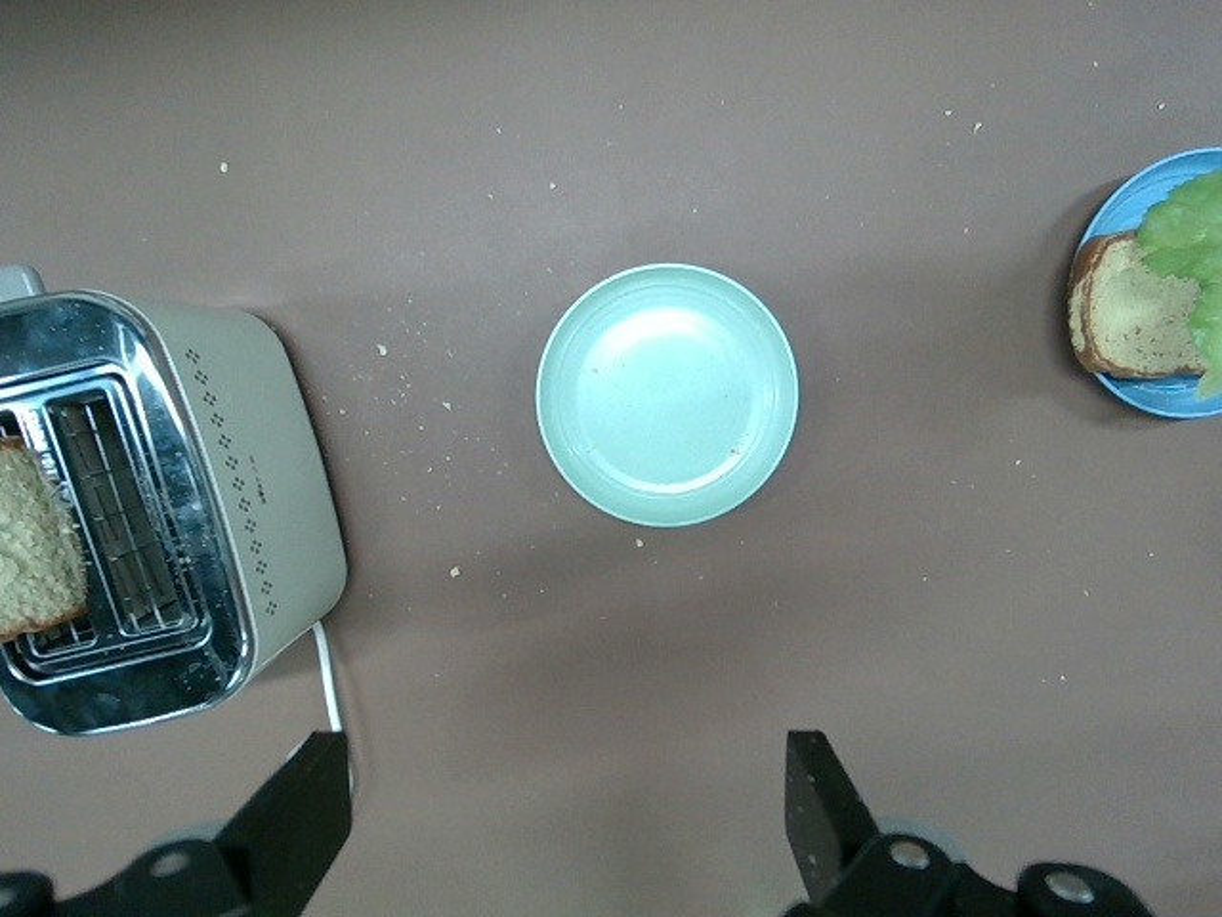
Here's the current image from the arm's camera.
Operator: Would the gripper, opening to 26 cm, be wide enough for the blue plate near (669, 373)? Write 1 for yes and 0 for no.
Robot: 1
Operator: Which horizontal direction does the slice take toward the toaster in this image, right or left?
Robot: Left
Operator: Given that the blue plate near (669, 373) won't move, must the slice go left or right to reach it?
Robot: Left
